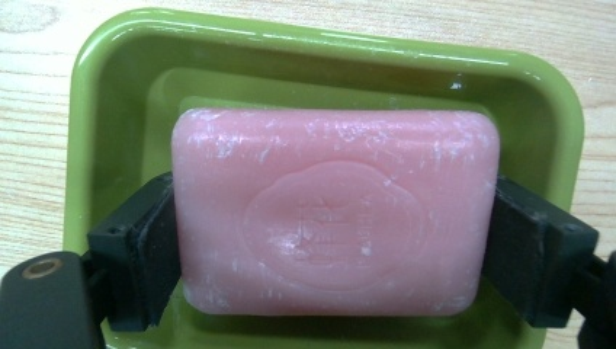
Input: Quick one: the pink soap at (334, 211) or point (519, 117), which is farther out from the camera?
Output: Of point (519, 117) and the pink soap at (334, 211), the one sitting further away is point (519, 117).
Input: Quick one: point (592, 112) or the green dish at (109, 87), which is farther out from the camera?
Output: Of the green dish at (109, 87) and point (592, 112), the one sitting further away is point (592, 112).
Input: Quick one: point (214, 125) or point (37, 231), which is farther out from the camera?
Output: Of point (37, 231) and point (214, 125), the one sitting further away is point (37, 231).
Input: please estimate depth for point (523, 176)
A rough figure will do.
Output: The depth of point (523, 176) is 9 cm.
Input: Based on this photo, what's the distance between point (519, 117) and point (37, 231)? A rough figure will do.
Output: The direct distance between point (519, 117) and point (37, 231) works out to 17 cm.
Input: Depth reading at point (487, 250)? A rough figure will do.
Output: From the look of it, point (487, 250) is 8 cm from the camera.
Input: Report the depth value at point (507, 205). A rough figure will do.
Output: From where the picture was taken, point (507, 205) is about 7 cm away.
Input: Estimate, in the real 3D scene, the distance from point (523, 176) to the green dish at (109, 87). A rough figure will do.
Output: The 3D distance between point (523, 176) and the green dish at (109, 87) comes to 12 cm.
